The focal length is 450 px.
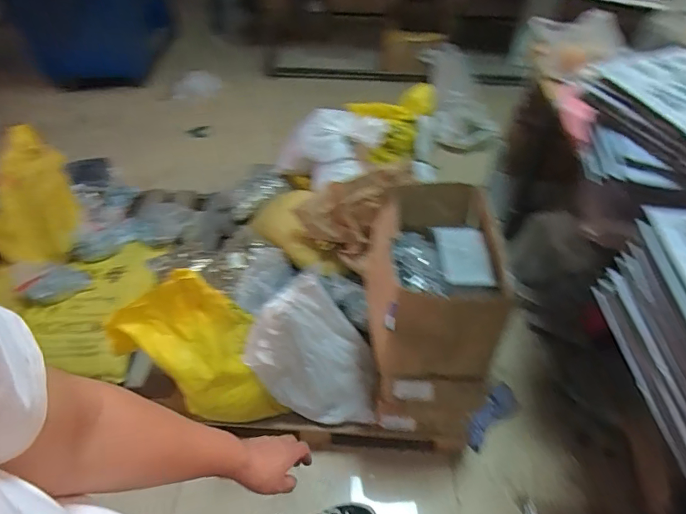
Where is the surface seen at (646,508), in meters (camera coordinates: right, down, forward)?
(0.807, 0.670, 1.186)

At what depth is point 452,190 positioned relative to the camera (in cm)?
123.3

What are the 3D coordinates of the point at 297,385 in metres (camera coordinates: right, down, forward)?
(-0.125, 0.353, 1.226)

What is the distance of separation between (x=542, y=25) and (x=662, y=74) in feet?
2.532

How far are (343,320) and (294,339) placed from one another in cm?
17.6

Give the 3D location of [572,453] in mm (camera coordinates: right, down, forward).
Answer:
(700, 600, 1360)

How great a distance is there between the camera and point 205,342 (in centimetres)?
119.7

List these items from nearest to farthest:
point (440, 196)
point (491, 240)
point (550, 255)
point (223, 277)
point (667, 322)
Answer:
point (667, 322) < point (491, 240) < point (440, 196) < point (223, 277) < point (550, 255)

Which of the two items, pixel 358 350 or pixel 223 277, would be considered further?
pixel 223 277

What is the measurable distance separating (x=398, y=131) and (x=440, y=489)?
139.1 cm

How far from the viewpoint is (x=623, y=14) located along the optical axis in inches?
60.10

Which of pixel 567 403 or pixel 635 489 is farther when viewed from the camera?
pixel 567 403

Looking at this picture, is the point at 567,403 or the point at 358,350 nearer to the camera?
the point at 358,350

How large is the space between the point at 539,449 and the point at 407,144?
1.267 m

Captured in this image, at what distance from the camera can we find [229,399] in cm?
123.9

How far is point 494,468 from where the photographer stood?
1422 mm

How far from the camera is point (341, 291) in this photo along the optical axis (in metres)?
1.435

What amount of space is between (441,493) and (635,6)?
1720 mm

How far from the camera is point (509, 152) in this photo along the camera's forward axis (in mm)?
2088

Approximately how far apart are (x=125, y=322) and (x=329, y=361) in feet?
1.755

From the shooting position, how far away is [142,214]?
1.840 meters

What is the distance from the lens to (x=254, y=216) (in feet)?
5.856

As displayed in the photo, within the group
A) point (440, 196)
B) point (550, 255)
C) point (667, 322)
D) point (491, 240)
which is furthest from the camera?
point (550, 255)
